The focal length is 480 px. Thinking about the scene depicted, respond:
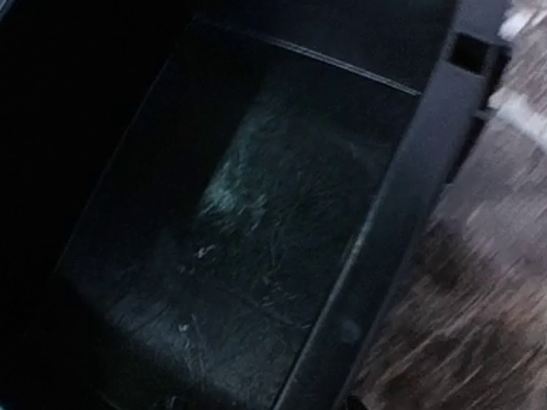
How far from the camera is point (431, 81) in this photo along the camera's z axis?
7.8 cm

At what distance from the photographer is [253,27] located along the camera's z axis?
6.24 inches

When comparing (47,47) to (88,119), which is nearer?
(47,47)

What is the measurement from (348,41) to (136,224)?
0.09 meters

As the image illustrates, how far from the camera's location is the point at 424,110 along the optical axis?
0.08 metres

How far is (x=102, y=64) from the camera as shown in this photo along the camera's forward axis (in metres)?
0.14

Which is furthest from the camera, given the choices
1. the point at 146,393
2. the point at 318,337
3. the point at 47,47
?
the point at 146,393

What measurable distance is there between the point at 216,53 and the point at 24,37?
0.233 ft

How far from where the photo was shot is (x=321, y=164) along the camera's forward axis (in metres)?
0.15

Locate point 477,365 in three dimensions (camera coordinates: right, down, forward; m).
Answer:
(0.064, 0.051, 0.138)

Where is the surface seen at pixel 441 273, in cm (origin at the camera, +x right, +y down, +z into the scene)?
(5.3, 2.2, 14.7)

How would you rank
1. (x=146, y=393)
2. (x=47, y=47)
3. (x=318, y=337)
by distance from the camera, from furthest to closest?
(x=146, y=393) > (x=47, y=47) > (x=318, y=337)

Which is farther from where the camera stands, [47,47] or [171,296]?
[171,296]

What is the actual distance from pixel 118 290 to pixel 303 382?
0.10 meters

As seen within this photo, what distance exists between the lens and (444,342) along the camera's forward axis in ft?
0.47

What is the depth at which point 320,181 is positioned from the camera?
0.15m

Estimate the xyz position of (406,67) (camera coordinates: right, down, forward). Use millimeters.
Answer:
(40, -41, 139)

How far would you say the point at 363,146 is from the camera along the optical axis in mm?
150

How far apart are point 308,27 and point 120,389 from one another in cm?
13.2

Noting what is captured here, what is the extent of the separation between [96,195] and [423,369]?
0.408 ft

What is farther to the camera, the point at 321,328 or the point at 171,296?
the point at 171,296

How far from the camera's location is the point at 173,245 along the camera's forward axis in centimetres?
15.6

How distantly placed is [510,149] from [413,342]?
7.2cm
